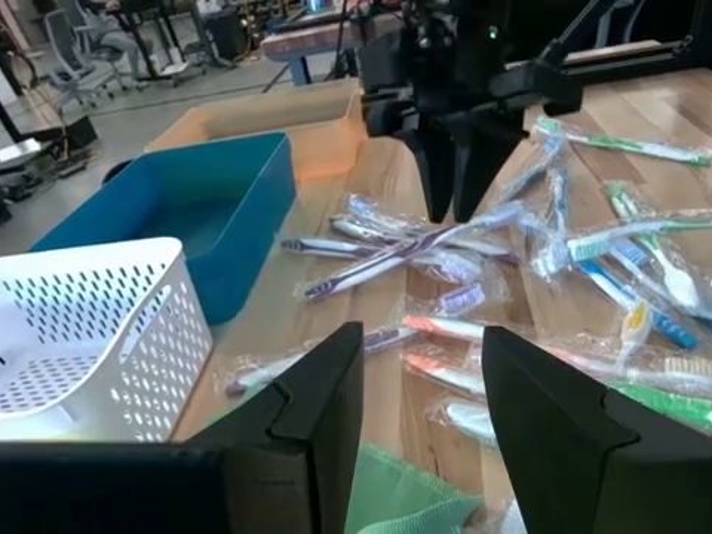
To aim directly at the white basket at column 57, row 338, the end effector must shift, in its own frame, down.
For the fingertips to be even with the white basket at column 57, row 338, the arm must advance 0.242m.
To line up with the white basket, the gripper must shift left.
